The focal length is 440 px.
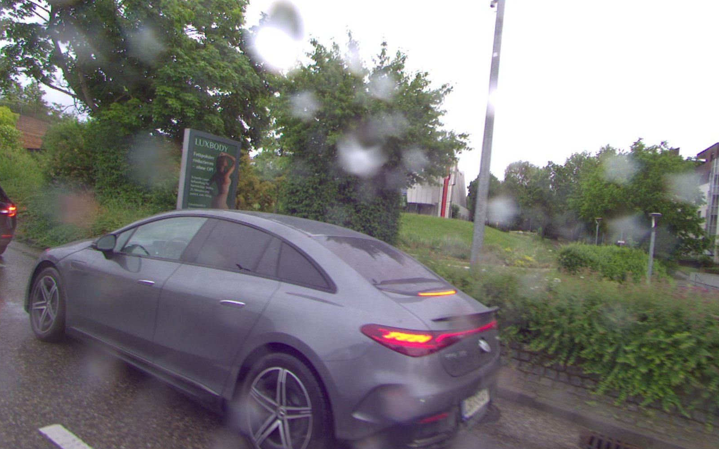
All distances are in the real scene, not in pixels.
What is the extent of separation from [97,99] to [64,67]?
1404 mm

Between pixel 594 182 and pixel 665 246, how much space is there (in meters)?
8.22

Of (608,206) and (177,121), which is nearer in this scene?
(177,121)

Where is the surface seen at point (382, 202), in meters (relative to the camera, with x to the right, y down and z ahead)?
(0.48, -0.44, 9.19)

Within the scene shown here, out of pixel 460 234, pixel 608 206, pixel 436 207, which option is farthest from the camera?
pixel 436 207

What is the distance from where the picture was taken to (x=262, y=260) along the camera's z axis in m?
3.26

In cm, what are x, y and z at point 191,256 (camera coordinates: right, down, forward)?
(-127, 23, 342)

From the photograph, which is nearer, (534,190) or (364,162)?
(364,162)

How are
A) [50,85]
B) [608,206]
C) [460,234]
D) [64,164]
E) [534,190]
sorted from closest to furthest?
1. [64,164]
2. [50,85]
3. [608,206]
4. [460,234]
5. [534,190]

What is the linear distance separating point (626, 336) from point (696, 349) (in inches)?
24.2

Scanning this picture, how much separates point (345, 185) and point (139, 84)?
834 cm

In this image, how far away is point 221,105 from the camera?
1403 centimetres

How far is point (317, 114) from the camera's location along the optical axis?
871 cm

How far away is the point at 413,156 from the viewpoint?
27.6 ft

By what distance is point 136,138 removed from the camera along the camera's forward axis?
1245cm

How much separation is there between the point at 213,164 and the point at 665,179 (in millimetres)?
38341

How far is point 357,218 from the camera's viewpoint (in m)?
8.74

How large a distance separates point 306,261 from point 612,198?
41301 millimetres

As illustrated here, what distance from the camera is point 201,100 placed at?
39.4 feet

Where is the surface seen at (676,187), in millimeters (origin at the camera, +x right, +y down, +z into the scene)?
(26164, -2970, 35191)

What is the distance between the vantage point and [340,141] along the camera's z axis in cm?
771

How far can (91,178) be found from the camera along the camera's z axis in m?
13.5
